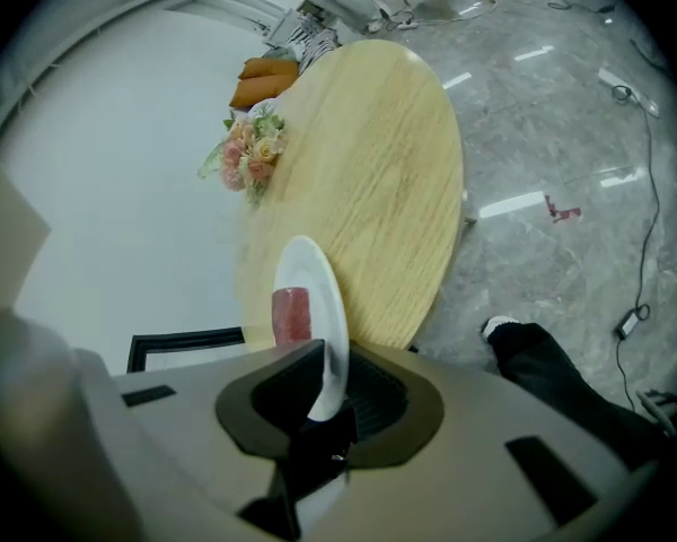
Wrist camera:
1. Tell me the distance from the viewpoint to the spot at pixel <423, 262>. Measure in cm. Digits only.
8.2
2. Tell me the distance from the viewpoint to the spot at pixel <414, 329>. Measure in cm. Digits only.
8.5
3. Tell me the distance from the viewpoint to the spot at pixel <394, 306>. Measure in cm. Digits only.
9.4
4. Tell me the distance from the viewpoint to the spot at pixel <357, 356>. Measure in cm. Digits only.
9.1
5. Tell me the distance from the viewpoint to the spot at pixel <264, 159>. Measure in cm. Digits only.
23.2
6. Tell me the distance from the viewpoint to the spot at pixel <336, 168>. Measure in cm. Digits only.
13.4
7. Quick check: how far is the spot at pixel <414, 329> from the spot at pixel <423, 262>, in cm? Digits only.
3.5
